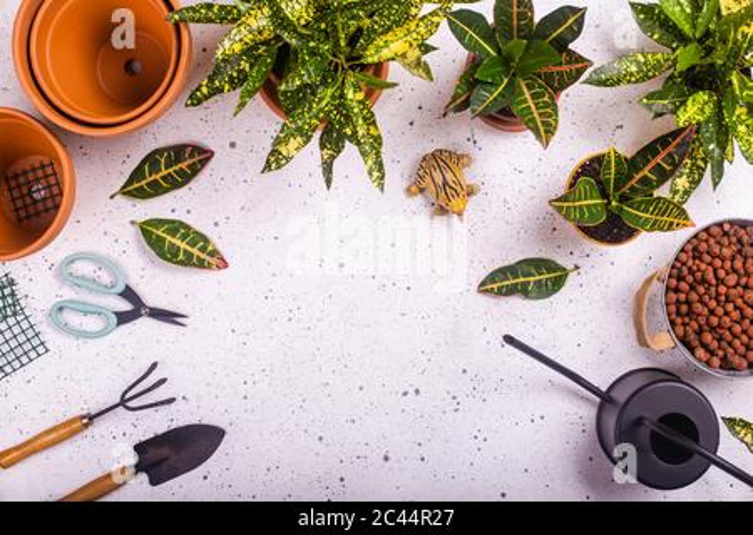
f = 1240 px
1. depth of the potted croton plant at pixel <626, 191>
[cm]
about 129.6 centimeters
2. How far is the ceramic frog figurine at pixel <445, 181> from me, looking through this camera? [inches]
about 51.3 inches
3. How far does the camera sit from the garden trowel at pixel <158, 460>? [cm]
about 132.9 centimeters
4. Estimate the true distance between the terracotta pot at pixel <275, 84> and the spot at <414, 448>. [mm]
about 424 millimeters
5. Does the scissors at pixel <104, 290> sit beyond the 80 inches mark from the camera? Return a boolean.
false
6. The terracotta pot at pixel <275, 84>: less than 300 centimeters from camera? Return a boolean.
true
